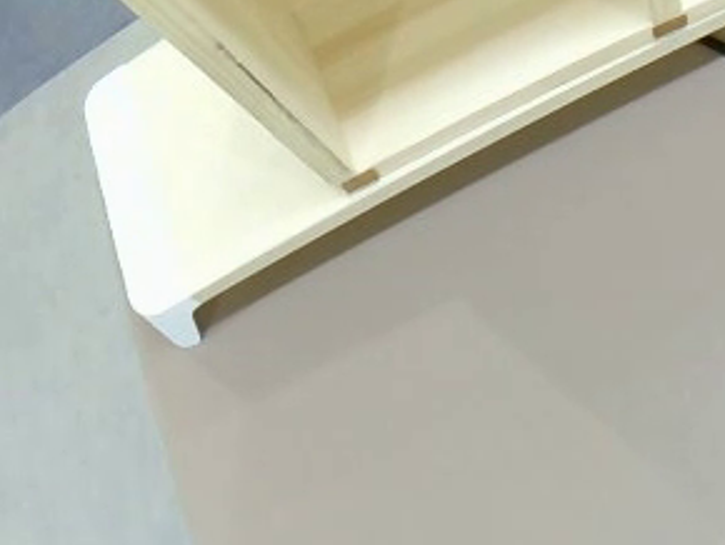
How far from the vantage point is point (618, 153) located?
518mm

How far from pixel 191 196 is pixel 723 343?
0.331m

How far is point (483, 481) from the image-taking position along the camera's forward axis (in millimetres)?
493

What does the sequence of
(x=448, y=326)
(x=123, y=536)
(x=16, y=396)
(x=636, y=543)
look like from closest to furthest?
(x=636, y=543) → (x=448, y=326) → (x=123, y=536) → (x=16, y=396)

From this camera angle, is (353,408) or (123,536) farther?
(123,536)

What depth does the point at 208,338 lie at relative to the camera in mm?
589

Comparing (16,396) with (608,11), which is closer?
(608,11)

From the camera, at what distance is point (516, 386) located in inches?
19.79

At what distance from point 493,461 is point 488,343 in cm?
6.8

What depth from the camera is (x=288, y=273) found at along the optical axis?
0.579 meters

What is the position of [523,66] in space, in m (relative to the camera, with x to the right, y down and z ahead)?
(0.086, -0.113, 0.480)

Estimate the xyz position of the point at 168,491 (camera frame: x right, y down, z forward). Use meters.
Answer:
(-0.331, 0.363, 1.476)

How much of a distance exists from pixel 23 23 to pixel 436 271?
1735 millimetres

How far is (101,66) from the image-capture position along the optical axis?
1808mm

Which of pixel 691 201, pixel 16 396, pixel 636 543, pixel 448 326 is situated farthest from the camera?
pixel 16 396

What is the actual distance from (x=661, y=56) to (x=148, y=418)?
3.971 feet

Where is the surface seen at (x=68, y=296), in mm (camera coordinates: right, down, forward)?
(-559, 36, 1666)

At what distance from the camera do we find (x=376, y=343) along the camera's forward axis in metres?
0.543

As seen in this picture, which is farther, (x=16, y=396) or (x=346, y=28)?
(x=16, y=396)

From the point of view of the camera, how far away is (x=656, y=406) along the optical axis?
469 millimetres

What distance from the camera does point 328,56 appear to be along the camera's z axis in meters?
0.530

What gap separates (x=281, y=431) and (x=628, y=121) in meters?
0.283

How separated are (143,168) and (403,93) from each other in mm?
188
